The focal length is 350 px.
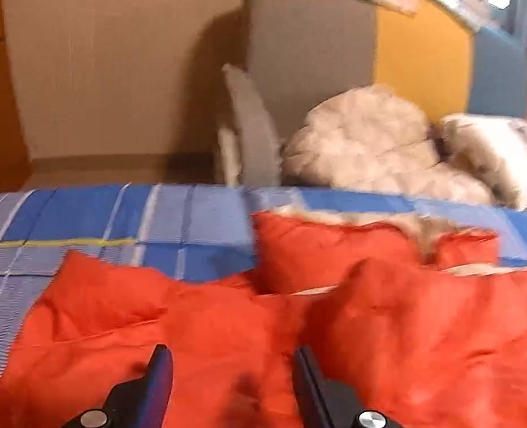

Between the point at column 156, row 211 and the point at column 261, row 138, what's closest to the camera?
That would be the point at column 156, row 211.
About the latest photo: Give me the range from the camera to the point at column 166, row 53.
1.169 m from the camera.
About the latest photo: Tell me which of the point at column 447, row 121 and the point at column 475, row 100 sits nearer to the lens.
It looks like the point at column 447, row 121 is nearer.
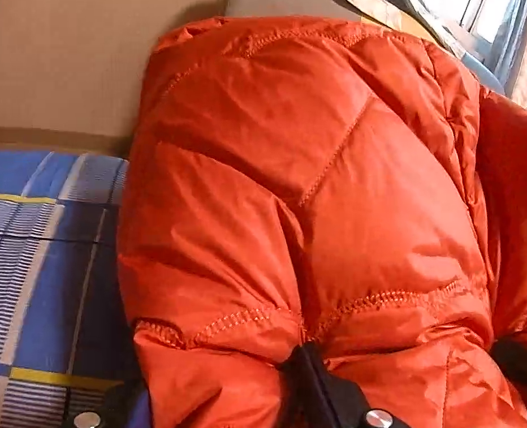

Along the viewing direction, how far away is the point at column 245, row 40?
0.150 m or so.
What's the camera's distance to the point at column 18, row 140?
About 1.161 m from the camera.
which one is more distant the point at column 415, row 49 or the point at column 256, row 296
The more distant is the point at column 415, row 49.
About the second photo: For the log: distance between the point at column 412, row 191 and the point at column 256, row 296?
Just about 0.079 m.
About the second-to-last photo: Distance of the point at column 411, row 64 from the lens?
Depth: 0.970 m.
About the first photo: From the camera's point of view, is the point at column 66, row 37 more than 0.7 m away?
yes
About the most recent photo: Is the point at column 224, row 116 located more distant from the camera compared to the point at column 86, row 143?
no
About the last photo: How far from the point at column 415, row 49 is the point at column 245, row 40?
~0.101 m
